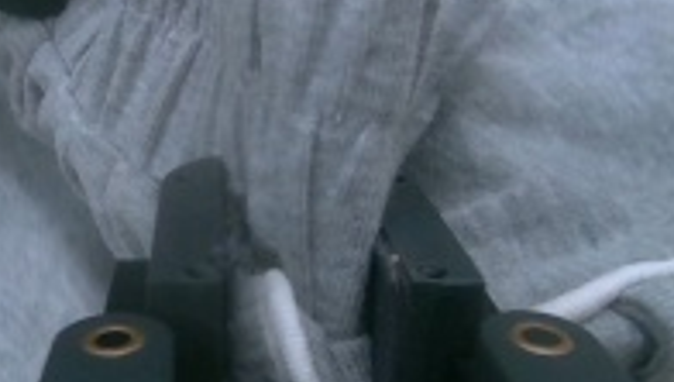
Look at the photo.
Question: Now find how far point (359, 287) is from point (111, 173).
A) 2.8 cm B) 13.6 cm C) 6.2 cm D) 1.3 cm
Answer: C) 6.2 cm

Question: Estimate the true distance between point (534, 338) and point (304, 53).
A) 4.6 cm B) 6.8 cm
Answer: A) 4.6 cm

Question: What is the distance between point (352, 12) and point (269, 160), measured point to point?
Answer: 2.2 cm

Question: What's the distance to point (534, 338) from the camera position?
A) 3.6 cm B) 2.4 cm C) 5.3 cm D) 7.8 cm
Answer: D) 7.8 cm

Question: Give the depth of point (111, 173) relative to the camera.
A) 13.4 cm B) 6.3 cm C) 9.2 cm D) 19.5 cm
Answer: A) 13.4 cm

Question: How far away does point (352, 12) sit from the point where this was shot?
A) 3.6 cm B) 16.3 cm C) 9.9 cm D) 6.0 cm
Answer: C) 9.9 cm

Question: How far off is point (342, 297) from whoever took this picture?
A) 9.2 cm B) 12.9 cm C) 18.1 cm D) 6.6 cm
Answer: A) 9.2 cm

Question: If I'm looking through this camera, how far away is point (359, 287)?
A) 9.2 cm B) 4.5 cm
Answer: A) 9.2 cm

